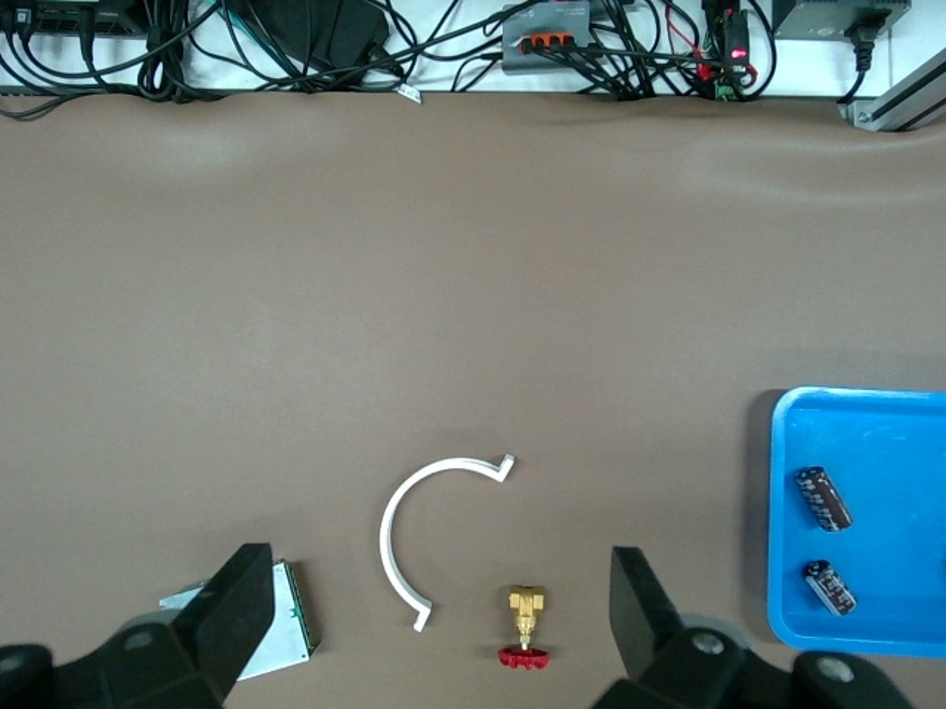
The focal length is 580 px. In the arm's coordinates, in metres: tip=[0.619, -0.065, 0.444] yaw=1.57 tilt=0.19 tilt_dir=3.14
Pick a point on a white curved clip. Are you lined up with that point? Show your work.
White curved clip: pixel (451, 464)
Spot straight below the gripper: (469, 465)
Gap right in the image ≈ -0.019 m
Gap up in the image ≈ 0.001 m
Image right, in the arm's axes = (cos(yaw), sin(yaw)) = (cos(1.57), sin(1.57)) = (0.001, 1.000)
Image up, in the arm's axes = (-sin(yaw), cos(yaw)) = (-1.000, 0.001)
Move = gap right * image right + gap up * image up = -0.019 * (0.001, 1.000) + 0.001 * (-1.000, 0.001) = (-0.001, -0.019) m
Goal = tip + move = (0.619, -0.065) + (-0.001, -0.019) = (0.618, -0.084) m
Distance to move = sqrt((-0.001)^2 + (-0.019)^2) = 0.019 m
Lined up (within 0.02 m)? 0.019 < 0.02, so yes
